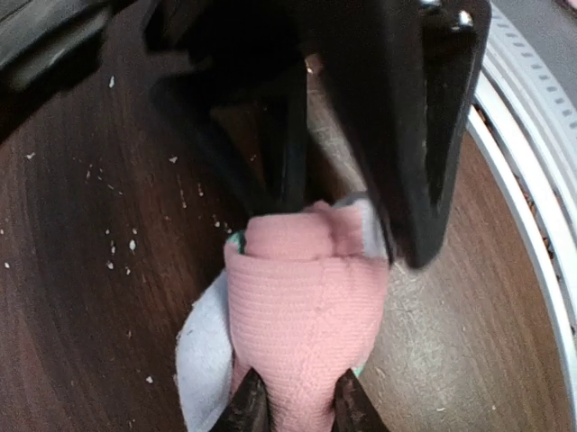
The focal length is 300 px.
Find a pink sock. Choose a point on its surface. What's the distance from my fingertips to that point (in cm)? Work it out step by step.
Where the fingertips would meet: at (299, 382), depth: about 9.3 cm
Pink sock: at (307, 294), depth: about 7.8 cm
Ahead = object depth - fingertip depth = 7.8 - 9.3 = -1.5 cm
Right of the fingertips: about 0.2 cm
Down from the fingertips: about -3.5 cm
Straight-line distance = sqrt(ahead^2 + right^2 + down^2) = sqrt((-1.5)^2 + 0.2^2 + (-3.5)^2) = 3.8 cm
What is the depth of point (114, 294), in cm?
11.9
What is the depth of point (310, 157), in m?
0.139
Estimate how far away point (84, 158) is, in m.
0.134
